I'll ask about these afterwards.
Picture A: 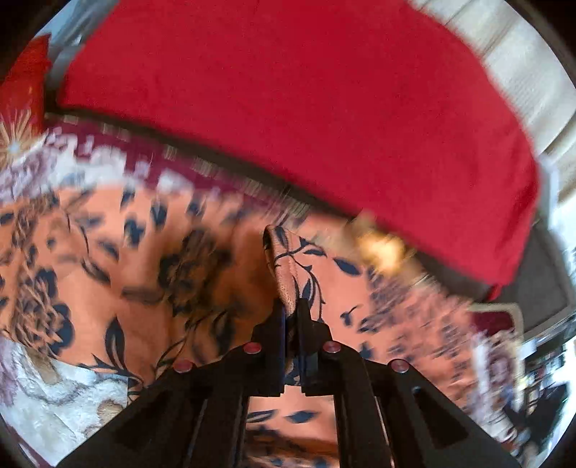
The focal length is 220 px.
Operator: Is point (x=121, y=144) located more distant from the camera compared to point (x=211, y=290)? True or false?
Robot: true
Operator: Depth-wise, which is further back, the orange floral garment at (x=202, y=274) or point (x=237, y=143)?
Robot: point (x=237, y=143)
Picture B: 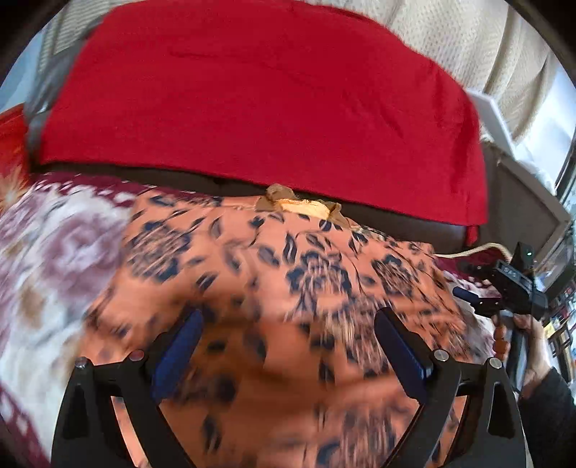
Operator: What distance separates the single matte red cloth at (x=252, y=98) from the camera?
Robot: 36.0 centimeters
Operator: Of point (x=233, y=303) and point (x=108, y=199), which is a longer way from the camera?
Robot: point (x=108, y=199)
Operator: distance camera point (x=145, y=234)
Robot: 21.1 centimeters
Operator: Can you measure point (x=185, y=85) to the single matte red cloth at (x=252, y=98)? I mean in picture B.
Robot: 14.5 centimeters
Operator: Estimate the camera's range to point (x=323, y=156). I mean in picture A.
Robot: 31.1 centimeters
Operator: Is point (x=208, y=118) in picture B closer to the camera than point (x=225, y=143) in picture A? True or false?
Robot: false
